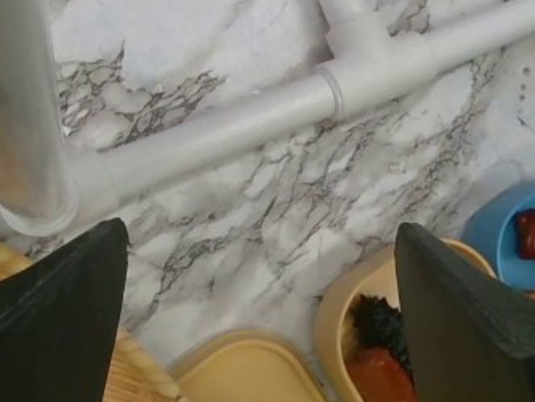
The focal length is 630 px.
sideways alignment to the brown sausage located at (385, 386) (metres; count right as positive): +0.057
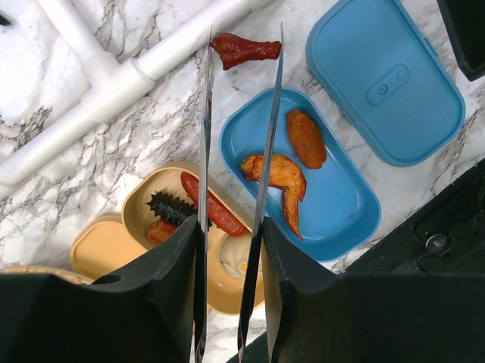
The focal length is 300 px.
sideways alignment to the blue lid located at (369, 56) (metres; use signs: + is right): +0.132
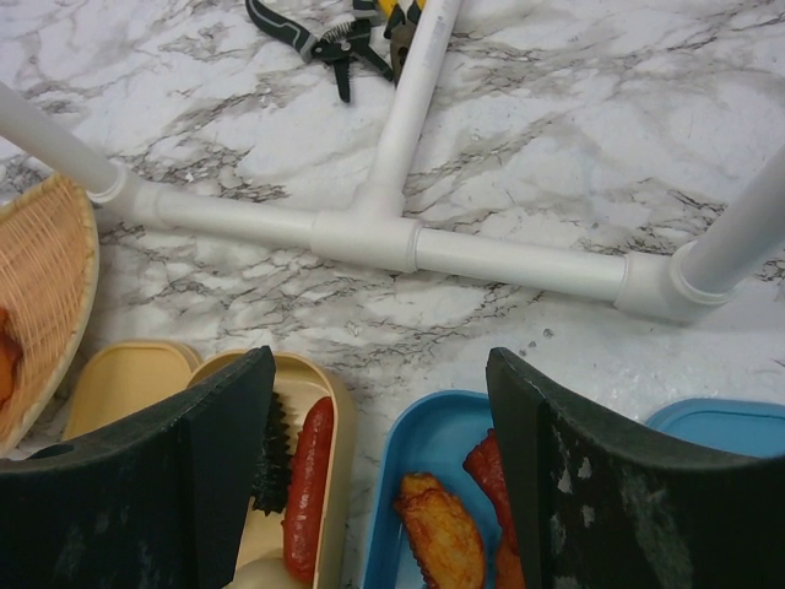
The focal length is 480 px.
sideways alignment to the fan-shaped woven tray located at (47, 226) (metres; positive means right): -0.270
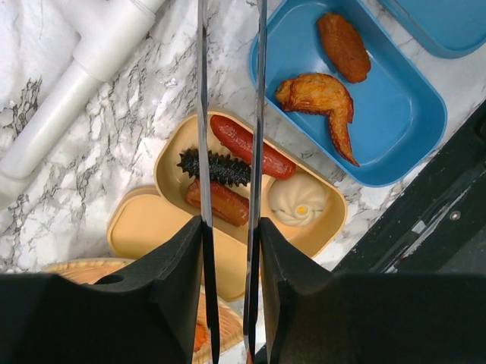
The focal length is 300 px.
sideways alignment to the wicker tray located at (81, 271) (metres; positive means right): -0.168
